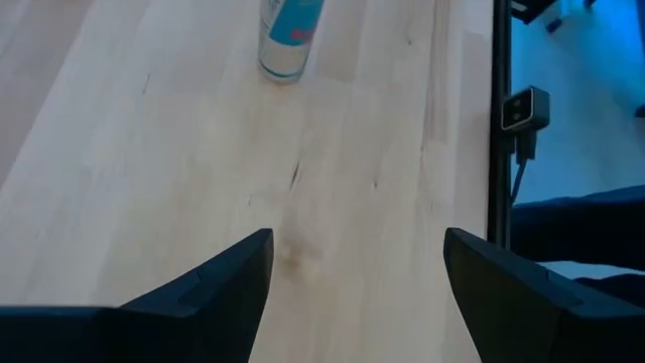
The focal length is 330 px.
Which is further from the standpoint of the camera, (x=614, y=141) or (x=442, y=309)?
(x=614, y=141)

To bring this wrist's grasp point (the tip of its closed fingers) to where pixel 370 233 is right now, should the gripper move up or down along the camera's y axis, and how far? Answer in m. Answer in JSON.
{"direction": "down", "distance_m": 0.032}

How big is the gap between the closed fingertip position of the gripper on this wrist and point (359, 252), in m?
0.23

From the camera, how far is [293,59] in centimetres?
32.3

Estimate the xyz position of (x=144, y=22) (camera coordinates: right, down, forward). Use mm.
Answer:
(-188, -168, 335)

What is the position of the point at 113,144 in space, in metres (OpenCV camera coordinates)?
(-0.197, -0.037, 0.300)

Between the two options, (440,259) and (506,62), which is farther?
(506,62)

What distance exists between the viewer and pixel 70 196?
0.28 meters

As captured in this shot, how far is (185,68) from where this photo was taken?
33.5cm

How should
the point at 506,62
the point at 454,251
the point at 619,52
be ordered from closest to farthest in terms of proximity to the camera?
the point at 454,251
the point at 506,62
the point at 619,52

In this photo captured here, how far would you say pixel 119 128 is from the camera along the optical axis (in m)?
0.30

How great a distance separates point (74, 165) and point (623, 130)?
2.33 m

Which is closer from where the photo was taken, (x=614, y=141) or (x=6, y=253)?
(x=6, y=253)

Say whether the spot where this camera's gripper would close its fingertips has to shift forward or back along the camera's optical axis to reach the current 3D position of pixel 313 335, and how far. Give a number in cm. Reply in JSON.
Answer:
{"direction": "forward", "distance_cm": 19.4}

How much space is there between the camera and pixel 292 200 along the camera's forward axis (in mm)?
329

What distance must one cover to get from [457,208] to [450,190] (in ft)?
0.07

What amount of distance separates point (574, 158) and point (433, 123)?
162.1 cm

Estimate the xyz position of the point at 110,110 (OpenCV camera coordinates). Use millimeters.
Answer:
(-204, -71, 307)

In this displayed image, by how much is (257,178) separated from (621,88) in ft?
7.64

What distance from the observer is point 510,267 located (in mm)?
74

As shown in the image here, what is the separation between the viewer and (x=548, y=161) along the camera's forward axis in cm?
153.8

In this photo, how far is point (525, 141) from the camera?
382mm

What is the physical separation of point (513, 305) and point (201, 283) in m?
0.07

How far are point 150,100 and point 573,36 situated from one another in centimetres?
228.4

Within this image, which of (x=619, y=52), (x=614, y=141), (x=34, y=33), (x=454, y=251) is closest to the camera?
(x=454, y=251)

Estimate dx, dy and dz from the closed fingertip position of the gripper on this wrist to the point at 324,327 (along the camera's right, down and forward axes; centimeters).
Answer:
(-1.1, 11.5, 19.8)

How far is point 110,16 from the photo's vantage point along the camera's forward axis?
0.33 meters
